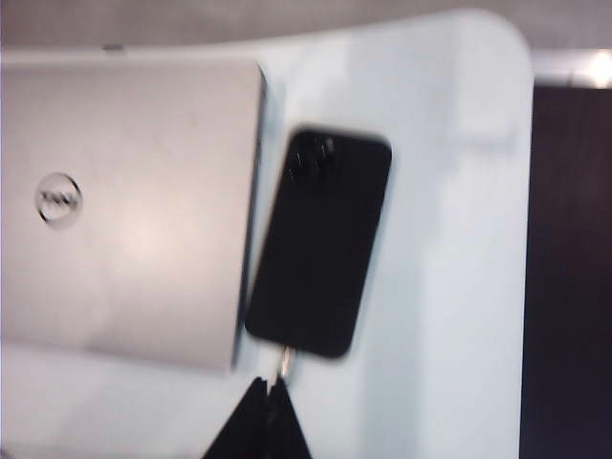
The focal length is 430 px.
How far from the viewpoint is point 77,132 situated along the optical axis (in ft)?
1.185

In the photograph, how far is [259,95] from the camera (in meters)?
0.335

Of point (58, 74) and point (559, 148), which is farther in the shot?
point (559, 148)

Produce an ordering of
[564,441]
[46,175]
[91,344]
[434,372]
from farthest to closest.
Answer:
[564,441], [46,175], [91,344], [434,372]

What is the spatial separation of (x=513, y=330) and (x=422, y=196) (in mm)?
110

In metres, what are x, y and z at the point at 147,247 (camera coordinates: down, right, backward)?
(0.015, -0.126, -0.335)

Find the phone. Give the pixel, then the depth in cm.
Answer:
(320,252), 31.0 cm

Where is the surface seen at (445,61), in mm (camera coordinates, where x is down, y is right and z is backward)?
(-125, 100, -329)

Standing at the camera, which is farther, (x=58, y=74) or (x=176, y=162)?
(x=58, y=74)

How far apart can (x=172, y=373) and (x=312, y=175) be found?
0.185m

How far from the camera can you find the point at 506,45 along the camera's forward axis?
321 mm

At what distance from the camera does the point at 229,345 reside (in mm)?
312

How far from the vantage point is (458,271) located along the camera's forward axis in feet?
1.005

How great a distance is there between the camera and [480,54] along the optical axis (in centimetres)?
32.4

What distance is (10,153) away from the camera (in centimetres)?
37.2

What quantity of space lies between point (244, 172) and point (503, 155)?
18.9 centimetres

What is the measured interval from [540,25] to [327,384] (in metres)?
1.031

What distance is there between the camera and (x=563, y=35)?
984 mm
